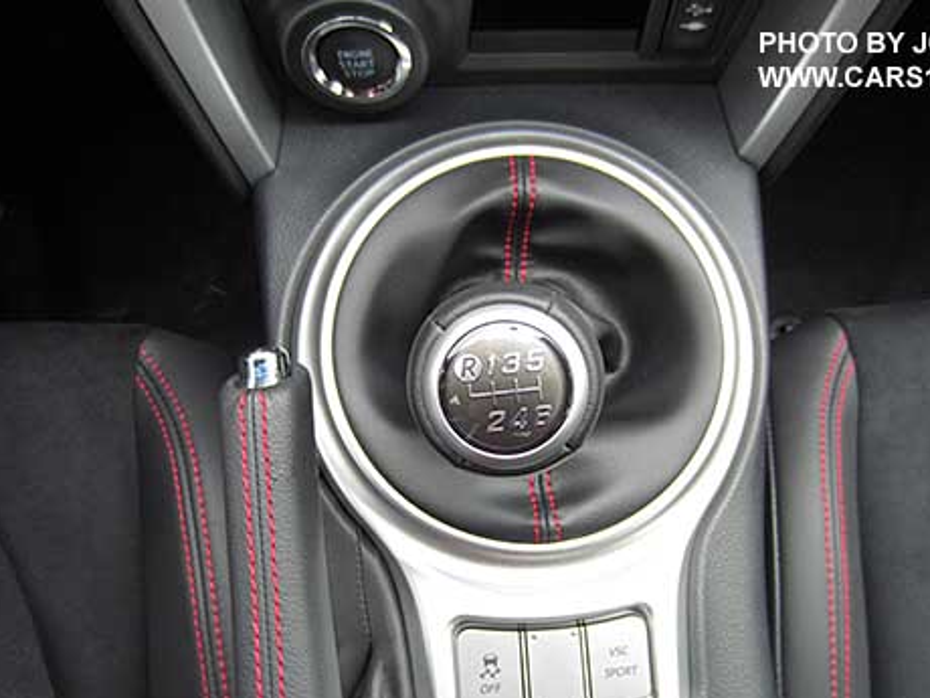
The button panel seen at (554,670) is at a depth of 61 centimeters.
The depth at the silver bezel around start button seen at (342,88) is 61 centimeters.
Going straight from the silver trim ring seen at (391,496) to the silver bezel around start button seen at (342,88) covers 15 centimeters.
distance from the button panel seen at (554,670) to point (755,579) is roughly 9 centimeters
From where the picture was taken, the silver trim ring seen at (391,496) is about 61 centimeters away.
Point (666,253) has a depth from the camera of 63 centimeters.
In the real scene, point (718,189) and point (666,253) are separated by 4 centimeters, point to point.
